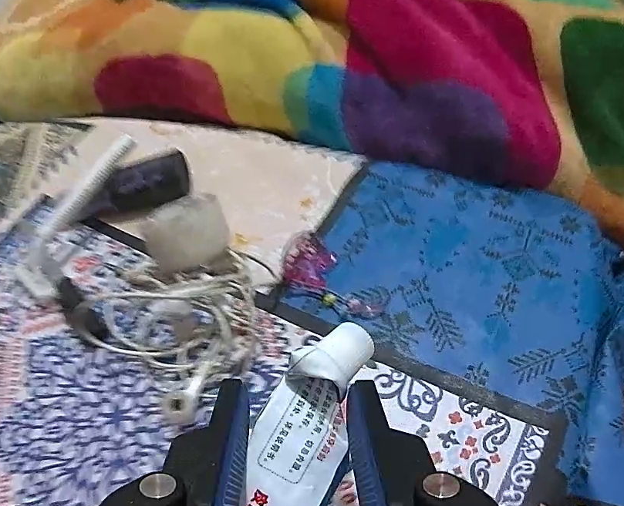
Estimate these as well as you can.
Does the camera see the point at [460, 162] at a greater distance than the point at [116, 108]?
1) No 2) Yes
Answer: 1)
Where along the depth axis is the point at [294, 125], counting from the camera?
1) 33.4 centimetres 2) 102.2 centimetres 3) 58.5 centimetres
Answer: 1)
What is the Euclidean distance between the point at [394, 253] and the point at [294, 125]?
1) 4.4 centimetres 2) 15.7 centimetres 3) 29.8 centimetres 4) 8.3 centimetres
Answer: 2)
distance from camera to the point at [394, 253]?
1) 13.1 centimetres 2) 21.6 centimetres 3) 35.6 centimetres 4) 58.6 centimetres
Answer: 2)
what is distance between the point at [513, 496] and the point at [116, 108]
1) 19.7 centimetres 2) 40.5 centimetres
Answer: 2)
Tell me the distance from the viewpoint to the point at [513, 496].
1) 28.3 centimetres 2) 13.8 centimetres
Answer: 2)
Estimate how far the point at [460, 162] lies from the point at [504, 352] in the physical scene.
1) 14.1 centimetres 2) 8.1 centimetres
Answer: 1)
